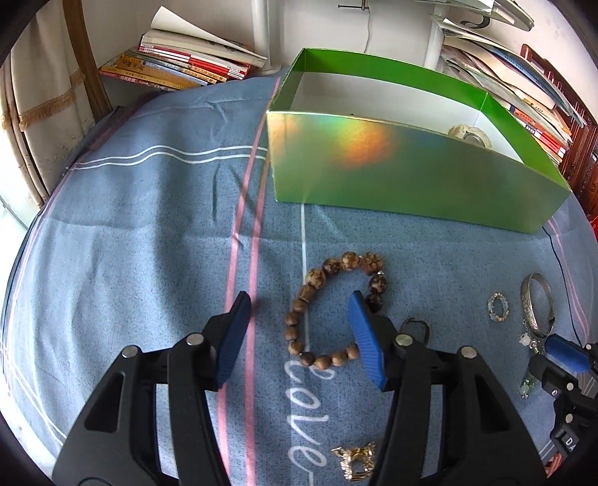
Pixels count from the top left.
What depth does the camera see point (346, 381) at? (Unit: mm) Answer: 101
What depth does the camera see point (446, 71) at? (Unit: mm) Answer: 320
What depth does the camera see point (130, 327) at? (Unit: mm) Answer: 113
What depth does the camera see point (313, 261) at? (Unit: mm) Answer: 142
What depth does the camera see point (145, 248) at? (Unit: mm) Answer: 143
